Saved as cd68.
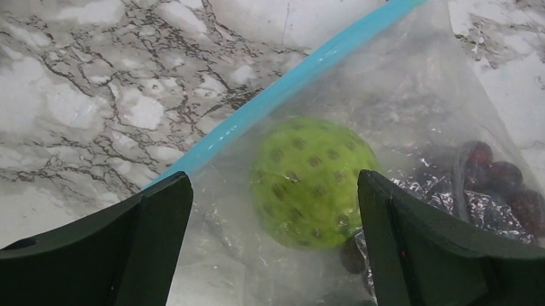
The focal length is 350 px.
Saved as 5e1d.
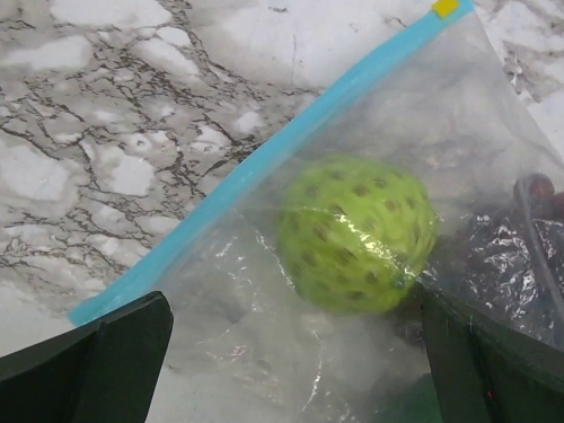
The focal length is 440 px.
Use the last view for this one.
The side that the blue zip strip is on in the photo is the left.
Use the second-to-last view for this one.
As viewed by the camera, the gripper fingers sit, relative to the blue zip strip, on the left.
